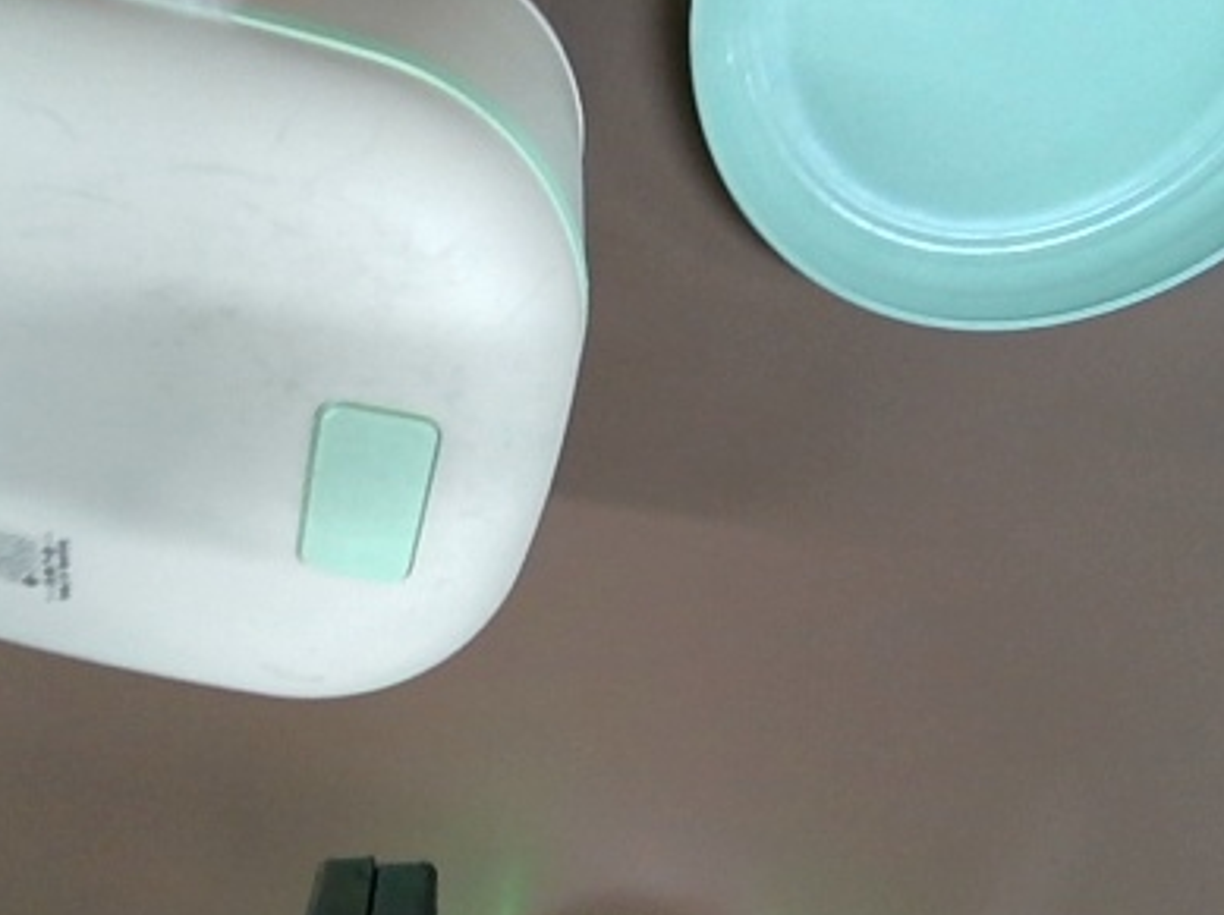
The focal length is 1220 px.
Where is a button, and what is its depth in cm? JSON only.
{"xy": [372, 492], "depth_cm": 25.7}
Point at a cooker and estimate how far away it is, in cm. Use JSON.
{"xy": [140, 325], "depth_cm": 23.9}
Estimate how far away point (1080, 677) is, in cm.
49.8
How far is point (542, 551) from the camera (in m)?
0.492
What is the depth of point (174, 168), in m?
0.224
